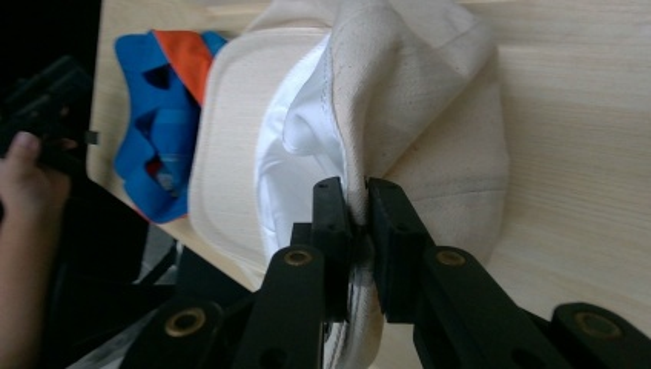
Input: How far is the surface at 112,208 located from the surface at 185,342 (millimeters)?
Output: ~591 millimeters
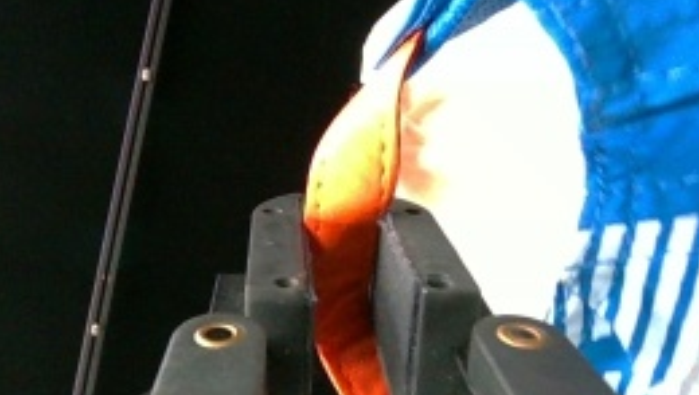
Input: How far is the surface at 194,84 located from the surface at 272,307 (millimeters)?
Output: ~1217 millimeters
